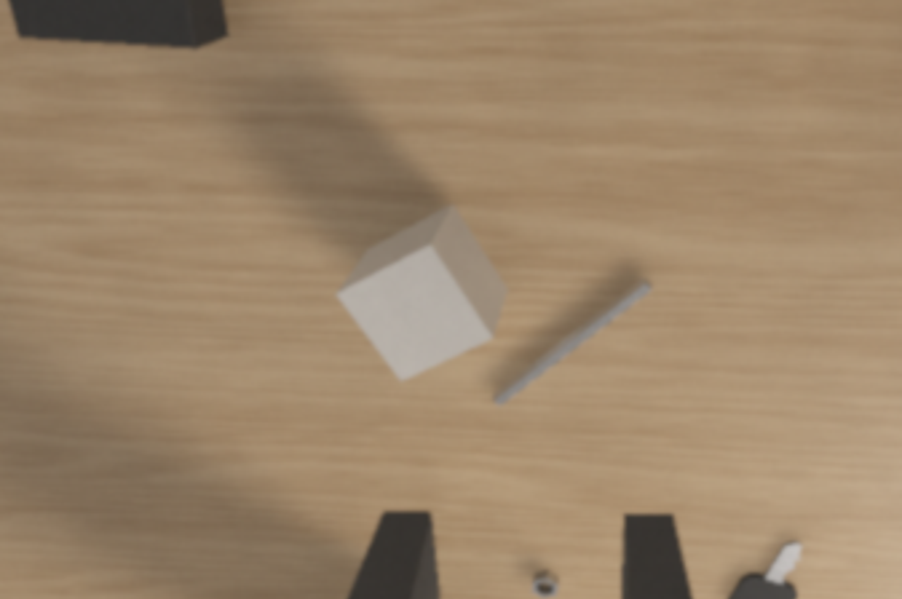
**Question:** Determine the lateral and vertical displacement of the end effector required to align it with the key located at [766, 589] in the gripper frame. Measure in centimetres. Answer in JSON. Positive means right and up.
**Answer:** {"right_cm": 8.1, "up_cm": -11.3}

**Question:** Shift needed to aim at the block located at [426, 295], excluding any forward motion in centimetres? Answer in JSON. Positive means right and up.
**Answer:** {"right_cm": -3.2, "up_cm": 2.0}

**Question:** Robot, how far up or down in your own frame do you need to shift to line up with the nut located at [544, 578] in centimetres? Answer in JSON. Count up as positive.
**Answer:** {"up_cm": -11.1}

**Question:** Could you tell me how far to the left or right the driver bit located at [574, 340] is from the fingers in centimetres? Answer in JSON. Positive means right.
**Answer:** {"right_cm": 0.8}

**Question:** Horizontal alignment with the spot at pixel [306, 322] requires moving which way, left or right? Answer in JSON.
**Answer:** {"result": "left"}

